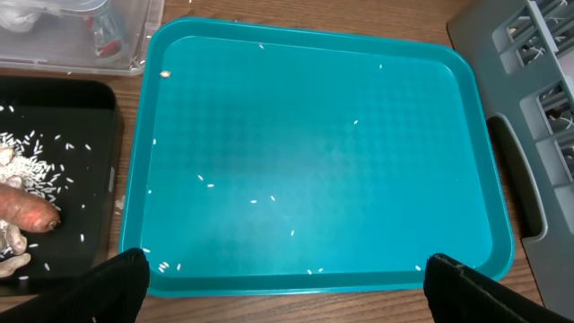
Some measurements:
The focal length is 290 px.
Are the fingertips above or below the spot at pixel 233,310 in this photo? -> above
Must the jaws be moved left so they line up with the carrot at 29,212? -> yes
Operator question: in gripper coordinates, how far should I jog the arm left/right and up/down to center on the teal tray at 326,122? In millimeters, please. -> right: 45mm / down: 37mm
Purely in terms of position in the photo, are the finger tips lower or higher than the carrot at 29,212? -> lower
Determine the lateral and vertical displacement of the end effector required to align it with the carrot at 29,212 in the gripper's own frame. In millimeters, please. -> left: 217mm / down: 72mm
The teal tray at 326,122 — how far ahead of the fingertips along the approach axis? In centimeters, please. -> 26.0cm
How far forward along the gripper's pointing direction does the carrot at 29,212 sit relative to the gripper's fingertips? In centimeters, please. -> 12.8cm
